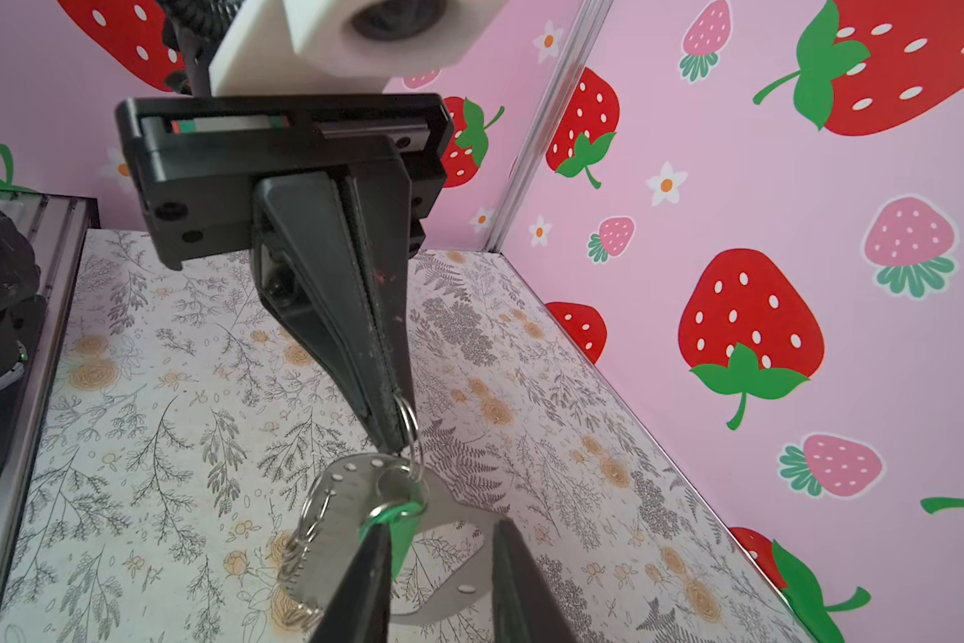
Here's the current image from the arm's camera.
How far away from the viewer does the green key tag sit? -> Approx. 4.6 inches.
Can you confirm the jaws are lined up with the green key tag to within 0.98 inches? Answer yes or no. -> Yes.
